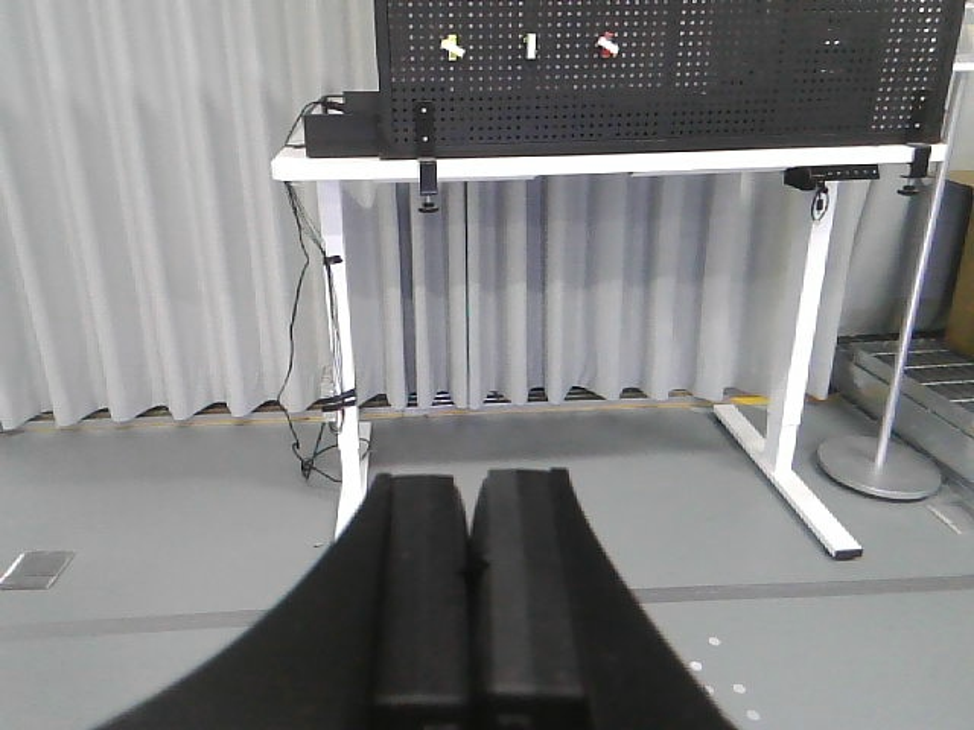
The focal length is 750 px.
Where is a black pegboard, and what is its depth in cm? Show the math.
Location: (708, 75)
Edge pixels: (381, 78), (948, 78)
Size in pixels = 948 - 381 = 567 px
Actual size ≈ 97.5 cm
Depth = focal length × actual size / size in pixels = 750 × 97.5 / 567 = 129.0 cm
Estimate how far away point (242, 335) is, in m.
2.08
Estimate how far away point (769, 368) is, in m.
2.23
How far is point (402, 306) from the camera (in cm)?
208.5
